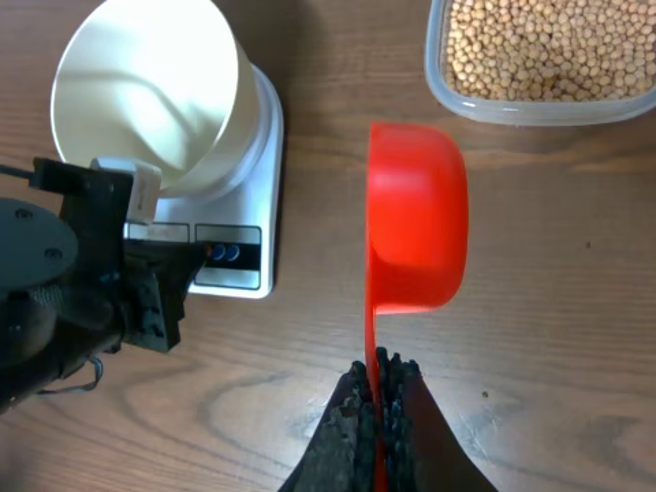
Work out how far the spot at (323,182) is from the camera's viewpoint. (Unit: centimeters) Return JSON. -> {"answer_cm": 39.5}
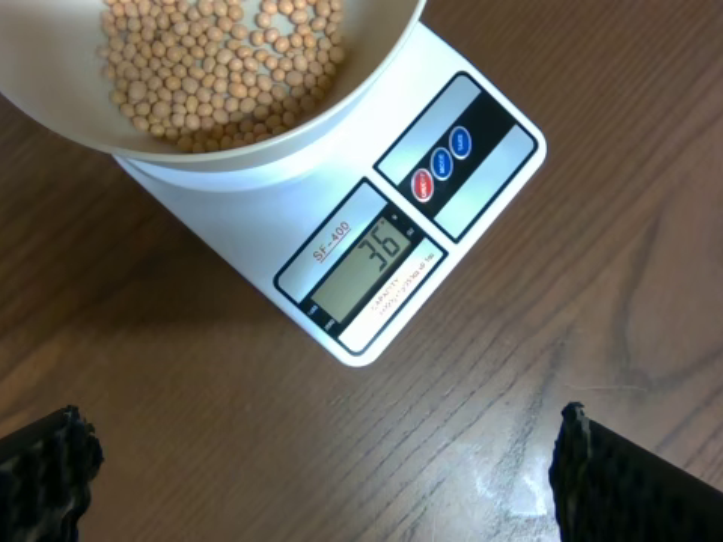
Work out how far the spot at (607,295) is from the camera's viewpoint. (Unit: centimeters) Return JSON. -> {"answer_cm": 26.2}
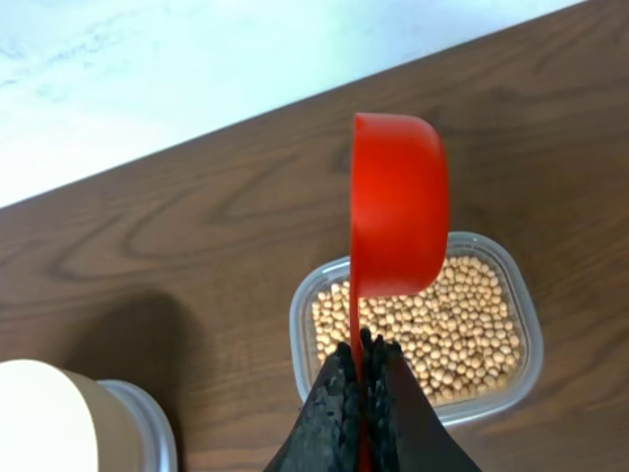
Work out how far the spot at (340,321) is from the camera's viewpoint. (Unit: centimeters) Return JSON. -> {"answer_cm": 30.7}
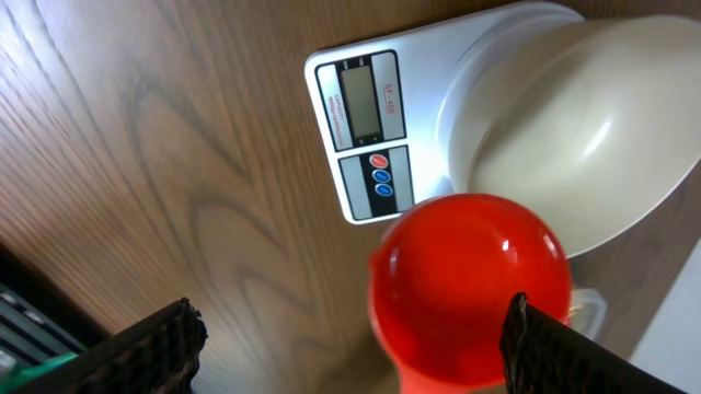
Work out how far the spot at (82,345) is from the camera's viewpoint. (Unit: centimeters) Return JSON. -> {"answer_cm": 33.8}
